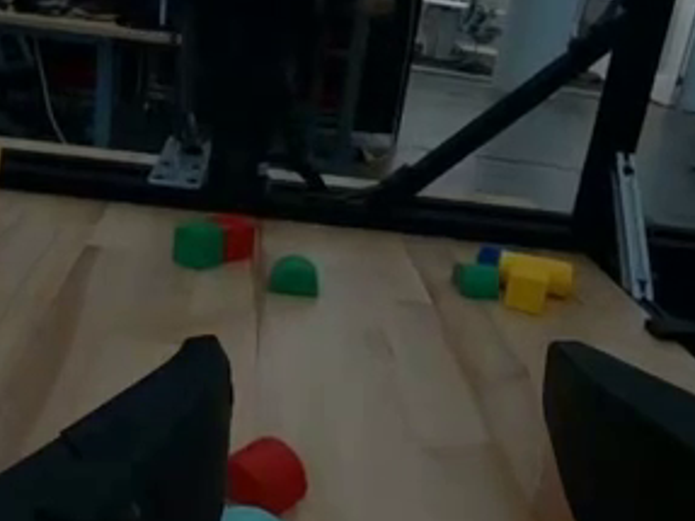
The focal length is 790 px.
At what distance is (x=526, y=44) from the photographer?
13.743 feet

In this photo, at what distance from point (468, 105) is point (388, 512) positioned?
3775 mm

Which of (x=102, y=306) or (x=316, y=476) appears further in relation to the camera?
(x=102, y=306)

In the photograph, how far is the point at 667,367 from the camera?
1.900 ft

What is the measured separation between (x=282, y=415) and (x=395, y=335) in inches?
5.51

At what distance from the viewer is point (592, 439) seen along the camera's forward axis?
0.093m

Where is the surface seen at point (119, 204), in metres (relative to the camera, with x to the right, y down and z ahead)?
(-0.213, -0.052, 0.727)

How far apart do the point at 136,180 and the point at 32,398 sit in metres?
0.371

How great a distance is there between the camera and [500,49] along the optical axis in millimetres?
4172

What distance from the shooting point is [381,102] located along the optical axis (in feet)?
11.628

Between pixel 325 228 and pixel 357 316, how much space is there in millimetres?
190

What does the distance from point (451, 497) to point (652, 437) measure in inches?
13.03

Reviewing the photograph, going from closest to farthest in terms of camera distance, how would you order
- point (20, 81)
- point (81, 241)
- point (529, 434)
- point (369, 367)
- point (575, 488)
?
1. point (575, 488)
2. point (529, 434)
3. point (369, 367)
4. point (81, 241)
5. point (20, 81)

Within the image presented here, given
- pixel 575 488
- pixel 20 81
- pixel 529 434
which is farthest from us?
pixel 20 81

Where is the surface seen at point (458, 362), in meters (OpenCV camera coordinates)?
(0.075, 0.069, 0.535)

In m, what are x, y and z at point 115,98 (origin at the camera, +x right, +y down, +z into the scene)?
(-0.951, -0.663, 3.166)

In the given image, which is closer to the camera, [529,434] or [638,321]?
[529,434]

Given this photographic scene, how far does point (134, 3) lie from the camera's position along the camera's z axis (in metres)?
3.021

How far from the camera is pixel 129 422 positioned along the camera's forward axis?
7.7cm

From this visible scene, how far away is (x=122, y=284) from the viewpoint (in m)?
0.569

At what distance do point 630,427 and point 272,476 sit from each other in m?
0.300

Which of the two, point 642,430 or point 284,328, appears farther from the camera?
point 284,328

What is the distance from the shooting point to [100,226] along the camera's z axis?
672 mm
